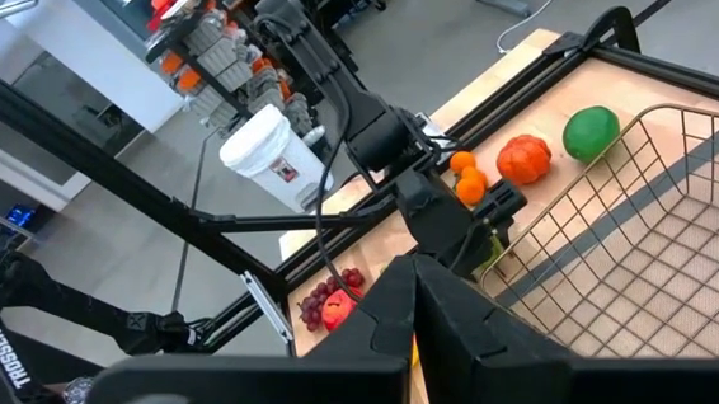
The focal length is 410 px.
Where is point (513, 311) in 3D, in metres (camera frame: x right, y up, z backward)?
(0.197, -0.140, -0.515)

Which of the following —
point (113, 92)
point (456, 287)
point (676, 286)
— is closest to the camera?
point (456, 287)

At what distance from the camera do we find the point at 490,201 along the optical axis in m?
0.507

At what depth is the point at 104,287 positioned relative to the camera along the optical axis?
4.034 metres

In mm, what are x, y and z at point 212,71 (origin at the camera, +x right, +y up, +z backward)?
(-880, 782, -2475)

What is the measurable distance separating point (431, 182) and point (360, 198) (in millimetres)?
442

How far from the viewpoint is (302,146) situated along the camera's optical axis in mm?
2522

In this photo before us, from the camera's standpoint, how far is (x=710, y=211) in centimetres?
44.3

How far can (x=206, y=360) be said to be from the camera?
35 millimetres

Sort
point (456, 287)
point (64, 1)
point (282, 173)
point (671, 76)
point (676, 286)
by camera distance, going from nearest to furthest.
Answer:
point (456, 287)
point (676, 286)
point (671, 76)
point (282, 173)
point (64, 1)

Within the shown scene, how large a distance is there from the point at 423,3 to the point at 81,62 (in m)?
4.254

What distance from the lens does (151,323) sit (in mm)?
791

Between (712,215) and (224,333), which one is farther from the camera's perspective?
(224,333)

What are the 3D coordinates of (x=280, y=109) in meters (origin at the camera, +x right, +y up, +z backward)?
(-0.518, 0.602, -2.697)

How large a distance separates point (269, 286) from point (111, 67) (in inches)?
223.02

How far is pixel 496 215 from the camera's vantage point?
19.50 inches

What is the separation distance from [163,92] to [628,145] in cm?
605.9

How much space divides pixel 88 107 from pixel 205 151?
205.1cm

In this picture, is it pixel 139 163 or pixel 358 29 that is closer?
pixel 358 29

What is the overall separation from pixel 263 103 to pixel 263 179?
1.774 ft

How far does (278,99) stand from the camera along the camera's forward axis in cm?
276.4

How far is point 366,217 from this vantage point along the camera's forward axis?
0.775 m

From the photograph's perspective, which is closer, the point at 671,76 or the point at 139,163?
the point at 671,76
